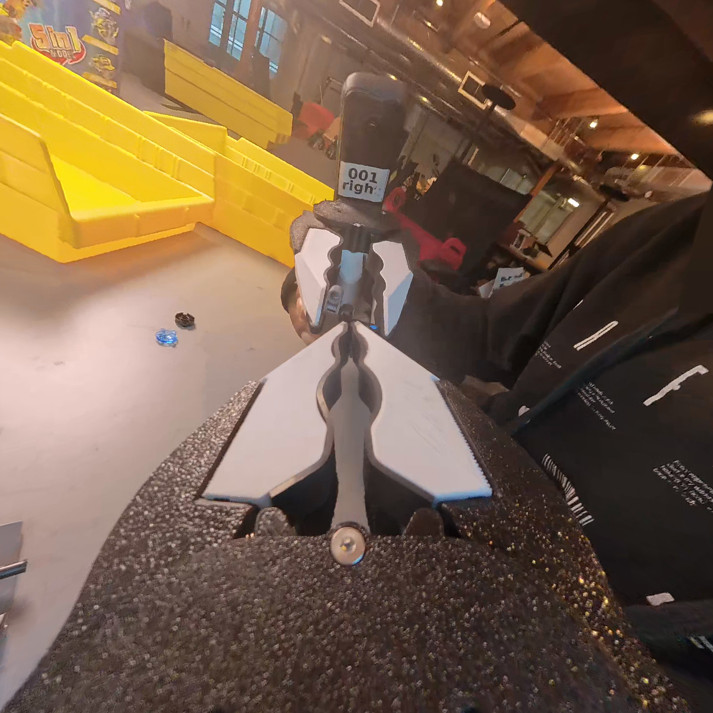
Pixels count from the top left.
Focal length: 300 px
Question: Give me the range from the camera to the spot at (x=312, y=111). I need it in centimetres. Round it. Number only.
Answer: 282

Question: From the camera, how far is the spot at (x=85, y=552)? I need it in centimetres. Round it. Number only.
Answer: 14

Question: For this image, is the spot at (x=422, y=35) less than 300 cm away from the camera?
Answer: no

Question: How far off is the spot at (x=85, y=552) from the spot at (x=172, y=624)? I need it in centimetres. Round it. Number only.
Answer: 15

